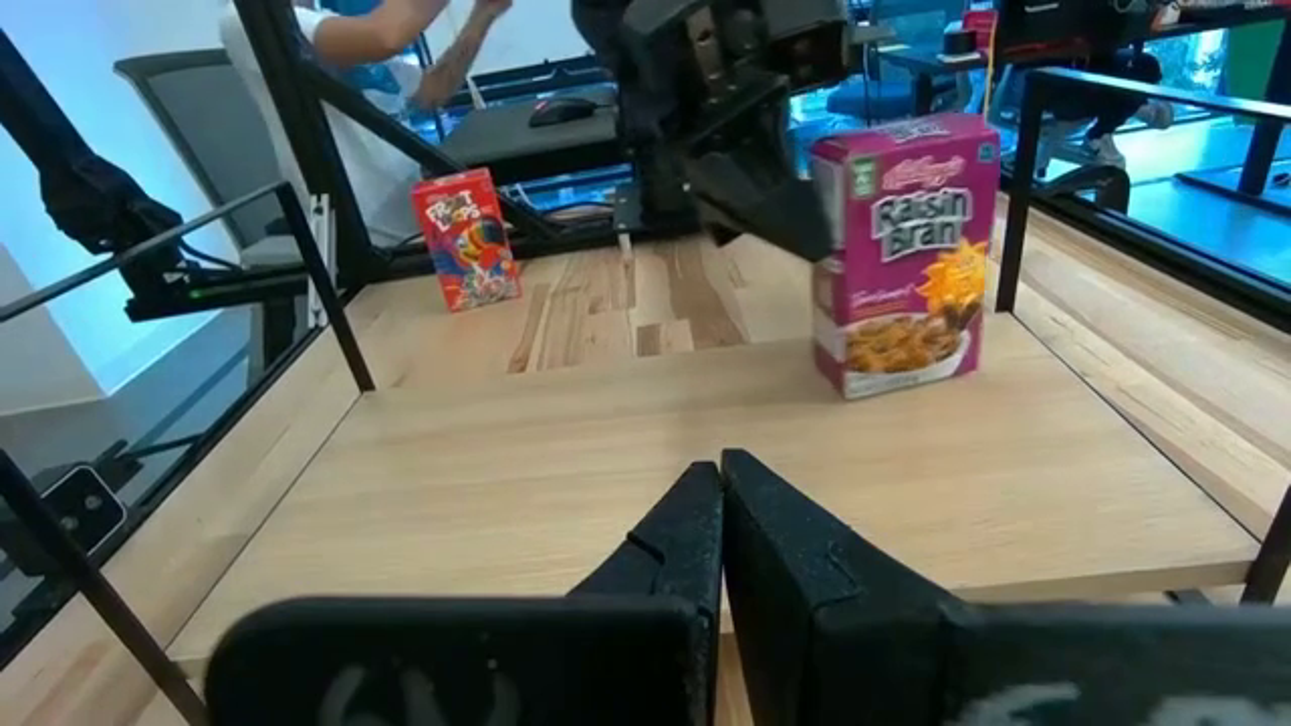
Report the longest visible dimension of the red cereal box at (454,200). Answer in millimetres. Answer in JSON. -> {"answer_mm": 122}
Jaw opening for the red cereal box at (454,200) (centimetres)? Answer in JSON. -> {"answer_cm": 7}
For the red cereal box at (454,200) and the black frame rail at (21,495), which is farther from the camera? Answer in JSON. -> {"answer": "red cereal box"}
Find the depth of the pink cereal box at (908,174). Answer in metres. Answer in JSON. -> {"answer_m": 0.28}
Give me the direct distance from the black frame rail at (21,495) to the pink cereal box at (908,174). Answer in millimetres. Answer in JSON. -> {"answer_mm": 362}
